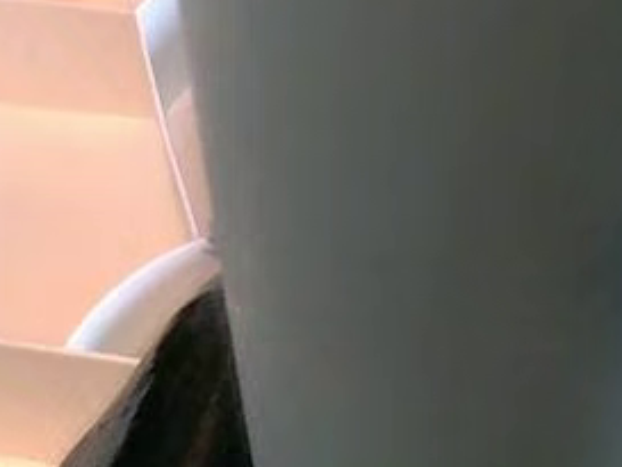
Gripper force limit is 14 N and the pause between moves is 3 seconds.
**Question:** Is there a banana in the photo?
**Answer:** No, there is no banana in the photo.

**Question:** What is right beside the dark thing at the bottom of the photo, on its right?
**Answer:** The large grey surface is right beside it.

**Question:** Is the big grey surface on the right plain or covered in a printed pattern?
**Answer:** The big grey surface is plain, with no printed pattern.

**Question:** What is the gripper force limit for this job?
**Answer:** The gripper force limit is 14 N.

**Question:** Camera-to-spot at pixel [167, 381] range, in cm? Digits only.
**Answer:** 6.9

